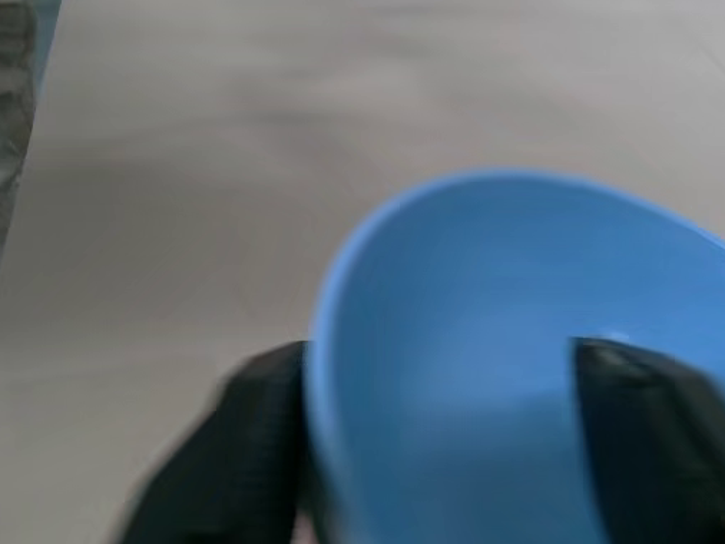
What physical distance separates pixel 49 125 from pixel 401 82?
172 millimetres

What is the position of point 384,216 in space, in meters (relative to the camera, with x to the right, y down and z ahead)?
(0.004, -0.010, 0.105)

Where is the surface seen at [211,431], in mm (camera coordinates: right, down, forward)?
(-18, 19, 68)

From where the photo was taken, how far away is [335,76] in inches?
11.93

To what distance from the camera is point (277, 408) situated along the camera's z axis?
0.071m

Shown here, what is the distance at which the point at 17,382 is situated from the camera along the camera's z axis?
18.4cm

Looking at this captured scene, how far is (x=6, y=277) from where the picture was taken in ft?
0.692

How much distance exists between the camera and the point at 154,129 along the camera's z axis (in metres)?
0.266

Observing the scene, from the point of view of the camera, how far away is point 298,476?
7.8 centimetres

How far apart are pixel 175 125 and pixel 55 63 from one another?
79 mm

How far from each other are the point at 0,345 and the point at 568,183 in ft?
0.608

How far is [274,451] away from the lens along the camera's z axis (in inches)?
2.68

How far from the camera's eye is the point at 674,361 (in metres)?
0.076

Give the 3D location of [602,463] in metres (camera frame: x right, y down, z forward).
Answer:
(0.038, 0.030, 0.086)

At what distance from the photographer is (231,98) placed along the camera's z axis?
0.932ft

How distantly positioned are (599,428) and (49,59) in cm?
31.3
